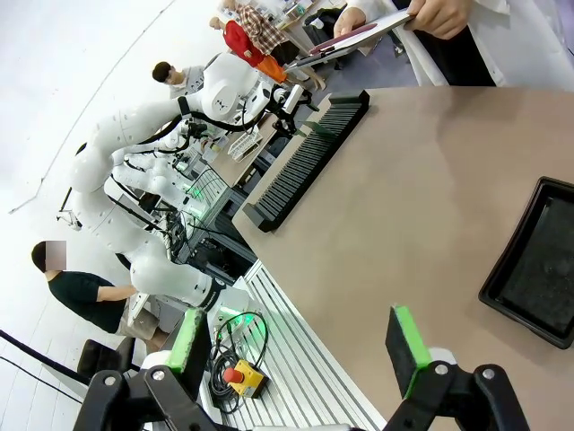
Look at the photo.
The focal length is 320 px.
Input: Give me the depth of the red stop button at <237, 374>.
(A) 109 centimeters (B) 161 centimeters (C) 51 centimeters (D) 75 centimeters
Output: D
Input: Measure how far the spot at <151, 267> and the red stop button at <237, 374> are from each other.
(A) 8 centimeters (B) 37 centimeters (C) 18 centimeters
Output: B
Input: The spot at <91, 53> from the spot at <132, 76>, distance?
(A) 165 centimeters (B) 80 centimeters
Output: B
